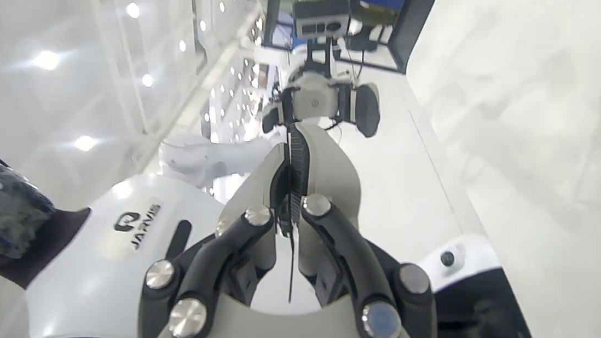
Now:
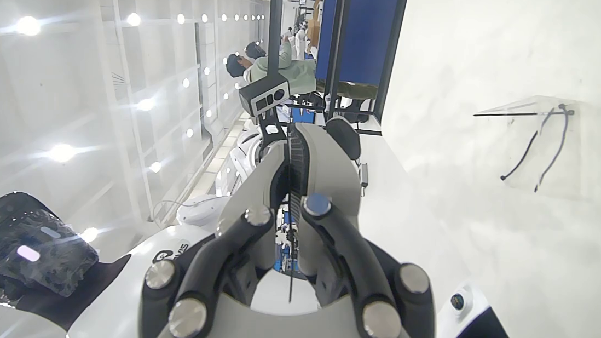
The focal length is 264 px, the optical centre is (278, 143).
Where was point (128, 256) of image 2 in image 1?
[89, 211]
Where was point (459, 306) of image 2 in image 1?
[448, 263]
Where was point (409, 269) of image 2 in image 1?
on the gripper
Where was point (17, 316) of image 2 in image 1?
hidden
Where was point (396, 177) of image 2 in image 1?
[397, 116]
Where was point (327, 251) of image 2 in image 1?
on the gripper
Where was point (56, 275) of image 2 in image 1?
out of view
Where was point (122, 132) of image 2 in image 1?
[107, 42]
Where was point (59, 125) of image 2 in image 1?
[36, 31]
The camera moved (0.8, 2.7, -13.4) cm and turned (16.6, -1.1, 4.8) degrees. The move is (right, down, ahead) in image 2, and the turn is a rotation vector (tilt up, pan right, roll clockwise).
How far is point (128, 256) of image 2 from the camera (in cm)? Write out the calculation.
In image 1: (89, 211)
Lens distortion: too large to triangulate
Depth by eye: about 49.6 cm
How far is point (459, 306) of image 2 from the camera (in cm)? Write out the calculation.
In image 1: (448, 263)
Lens distortion: too large to triangulate
Depth by eye: about 75.2 cm
